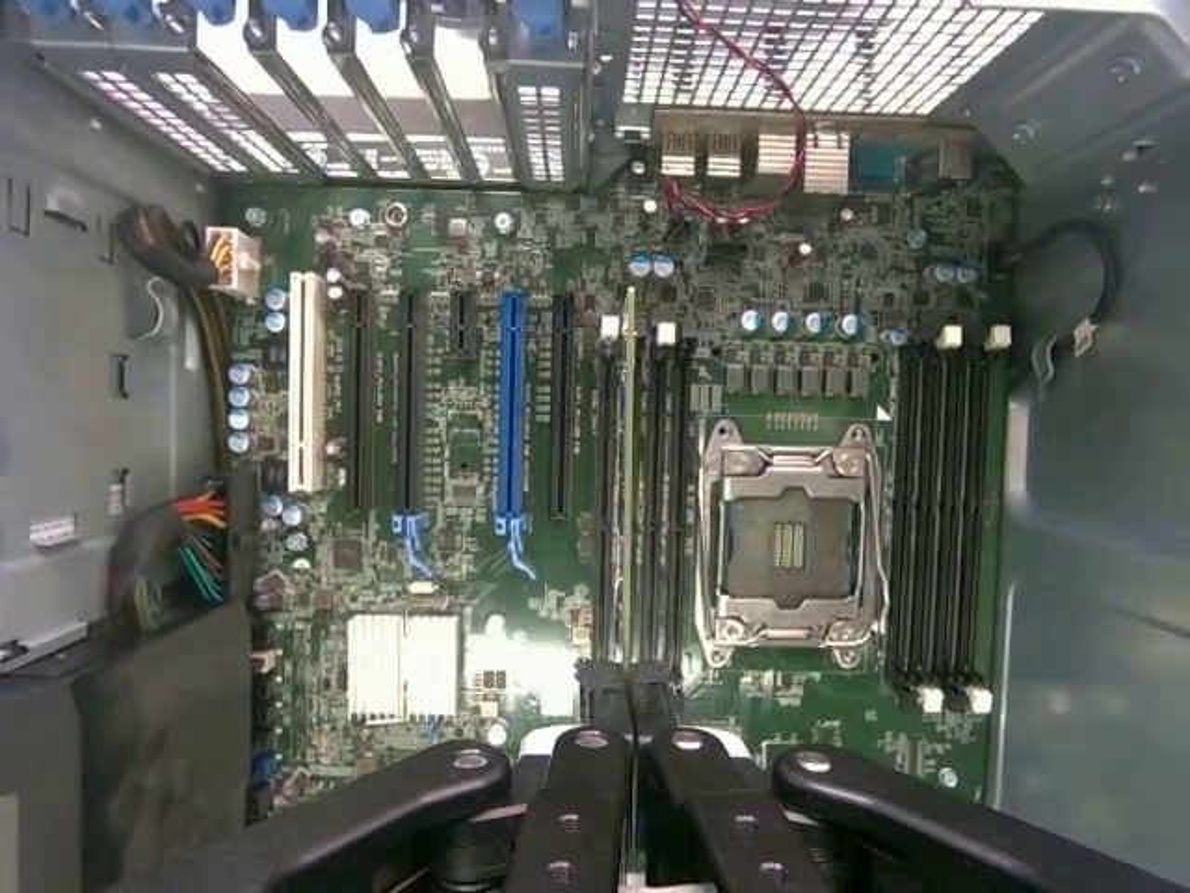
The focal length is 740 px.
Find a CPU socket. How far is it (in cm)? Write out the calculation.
Location: (791, 568)
Edge pixels: (793, 447), (793, 646)
Size in pixels = 646 - 447 = 199 px
Real size ~ 8.3 cm
Depth = focal length * real size / size in pixels = 740 * 8.3 / 199 = 30.9 cm
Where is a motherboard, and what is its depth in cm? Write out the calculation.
Location: (551, 432)
Edge pixels: (263, 500), (999, 484)
Size in pixels = sqrt((999 - 263)**2 + (500 - 484)**2) = 736 px
Real size ~ 30.7 cm
Depth = focal length * real size / size in pixels = 740 * 30.7 / 736 = 30.9 cm
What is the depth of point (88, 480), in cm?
22.5
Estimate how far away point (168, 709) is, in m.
0.226
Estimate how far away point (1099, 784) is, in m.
0.252
